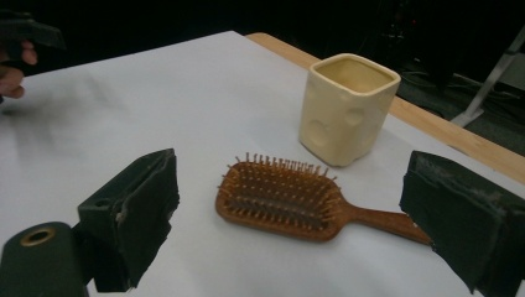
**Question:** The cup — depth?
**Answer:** 26.8 cm

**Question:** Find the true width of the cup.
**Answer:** 9.8 cm

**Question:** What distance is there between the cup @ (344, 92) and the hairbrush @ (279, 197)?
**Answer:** 12.4 cm

